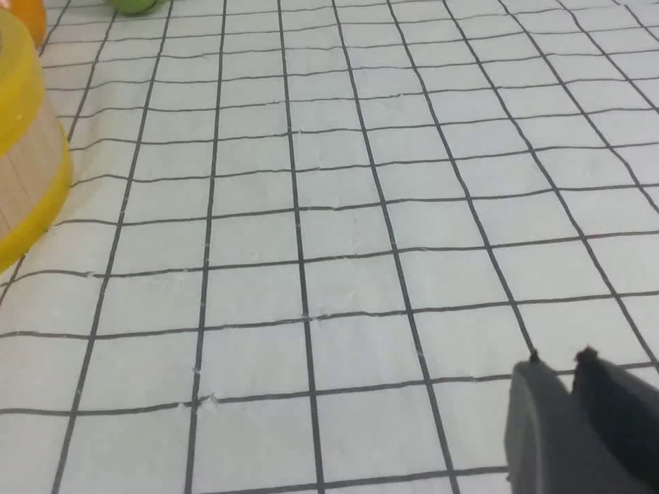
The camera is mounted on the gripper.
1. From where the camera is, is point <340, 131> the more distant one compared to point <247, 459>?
Yes
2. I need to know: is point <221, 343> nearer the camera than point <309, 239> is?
Yes
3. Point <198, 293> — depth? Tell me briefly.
Roughly 29.9 centimetres.
